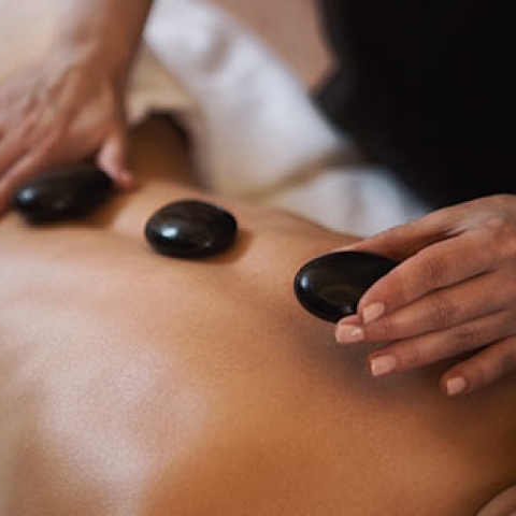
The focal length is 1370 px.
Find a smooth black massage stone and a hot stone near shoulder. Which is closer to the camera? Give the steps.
Smooth black massage stone: at (339, 282), depth: about 77.8 cm
Hot stone near shoulder: at (62, 194), depth: about 97.4 cm
Comparison: 77.8 < 97.4
Answer: smooth black massage stone
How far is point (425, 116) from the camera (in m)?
1.145
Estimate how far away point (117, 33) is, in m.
1.138
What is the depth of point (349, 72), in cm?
119.4
